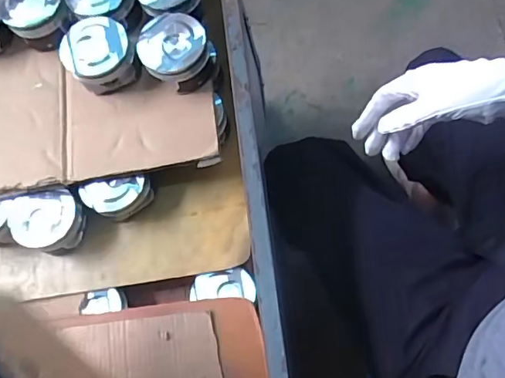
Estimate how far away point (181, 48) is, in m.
0.583
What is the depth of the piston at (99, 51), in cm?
61.7
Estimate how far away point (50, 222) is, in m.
0.594
